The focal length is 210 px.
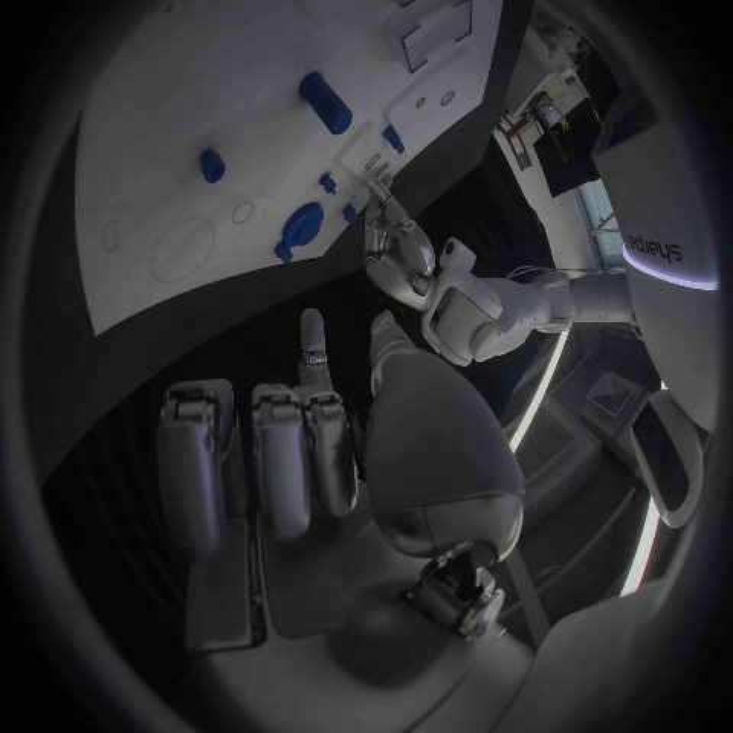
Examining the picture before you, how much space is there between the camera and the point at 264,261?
0.840 feet

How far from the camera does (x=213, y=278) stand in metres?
0.190

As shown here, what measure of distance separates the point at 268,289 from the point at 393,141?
0.284 metres

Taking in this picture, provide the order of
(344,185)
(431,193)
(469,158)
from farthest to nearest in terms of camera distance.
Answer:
1. (431,193)
2. (469,158)
3. (344,185)

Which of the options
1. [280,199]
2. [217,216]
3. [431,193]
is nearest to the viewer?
[217,216]

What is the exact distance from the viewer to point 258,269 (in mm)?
266

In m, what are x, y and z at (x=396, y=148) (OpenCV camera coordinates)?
(0.041, -0.205, 0.188)

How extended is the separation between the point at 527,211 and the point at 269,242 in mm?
1852

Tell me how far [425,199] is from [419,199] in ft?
0.196

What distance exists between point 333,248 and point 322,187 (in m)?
0.219

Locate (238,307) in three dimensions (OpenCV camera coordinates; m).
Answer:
(-0.210, -0.080, 0.310)

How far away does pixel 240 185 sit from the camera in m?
0.111

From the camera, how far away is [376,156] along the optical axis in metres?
0.201

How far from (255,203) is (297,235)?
83 mm

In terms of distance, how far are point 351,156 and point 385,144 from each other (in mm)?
52

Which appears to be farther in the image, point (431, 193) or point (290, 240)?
point (431, 193)

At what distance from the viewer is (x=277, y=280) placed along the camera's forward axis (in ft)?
1.133

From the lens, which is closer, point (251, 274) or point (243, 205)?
point (243, 205)

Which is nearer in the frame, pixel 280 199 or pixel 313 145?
pixel 313 145

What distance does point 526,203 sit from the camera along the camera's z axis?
1.096 metres

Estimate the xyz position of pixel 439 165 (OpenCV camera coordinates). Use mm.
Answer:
(176, -364, 361)

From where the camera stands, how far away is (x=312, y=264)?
1.372 ft

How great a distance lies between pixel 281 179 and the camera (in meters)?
0.137
